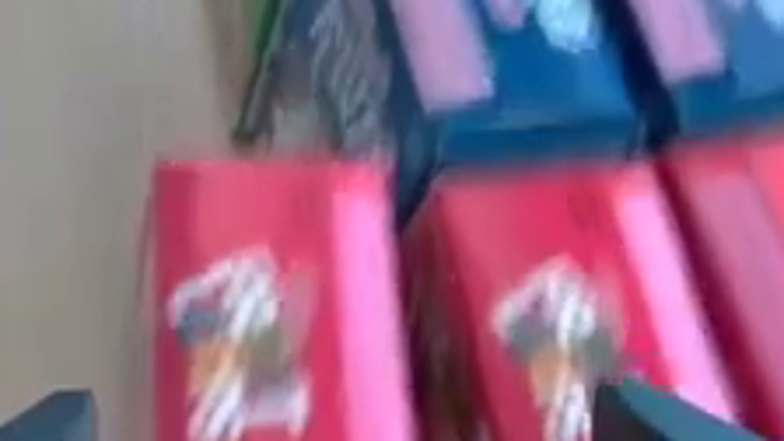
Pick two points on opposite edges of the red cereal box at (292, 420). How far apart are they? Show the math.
True size ≈ 3.9 cm
Endpoints: (155, 420), (411, 420)
Size in the image = 411 − 155 = 256 px
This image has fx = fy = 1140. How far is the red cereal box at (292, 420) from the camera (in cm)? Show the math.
Distance = focal length × true size / size in the image = 1140 × 3.9 / 256 = 17.4 cm
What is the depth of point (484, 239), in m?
0.193
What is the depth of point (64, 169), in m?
0.324
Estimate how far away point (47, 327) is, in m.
0.302
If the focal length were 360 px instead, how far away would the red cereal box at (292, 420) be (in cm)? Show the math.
Distance = focal length × true size / size in the image = 360 × 3.9 / 256 = 5.5 cm
